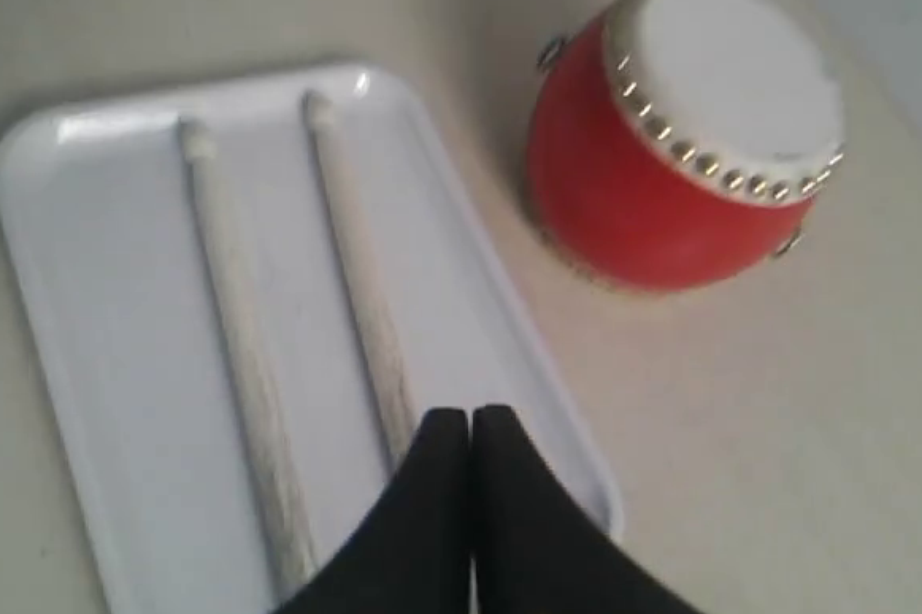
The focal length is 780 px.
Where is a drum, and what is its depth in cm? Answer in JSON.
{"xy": [683, 137], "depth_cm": 30.5}
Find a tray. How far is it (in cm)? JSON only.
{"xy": [94, 327], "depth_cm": 30.5}
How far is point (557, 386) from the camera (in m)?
0.357
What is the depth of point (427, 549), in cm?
7.9
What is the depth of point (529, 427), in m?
0.345
